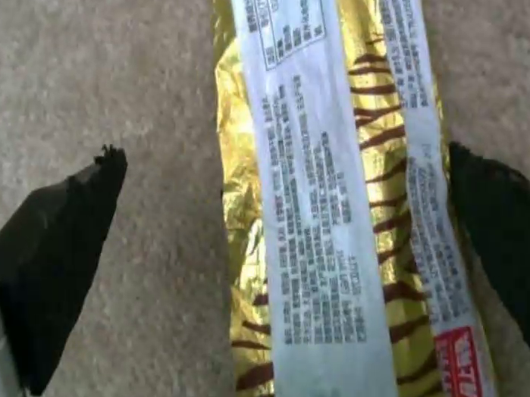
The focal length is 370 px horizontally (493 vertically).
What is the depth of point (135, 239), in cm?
13.3
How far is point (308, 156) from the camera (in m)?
0.109
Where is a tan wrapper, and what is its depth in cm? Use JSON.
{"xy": [379, 115], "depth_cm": 10.8}
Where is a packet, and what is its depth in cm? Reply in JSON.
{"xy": [353, 308], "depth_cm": 10.0}
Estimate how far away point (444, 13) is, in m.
0.120
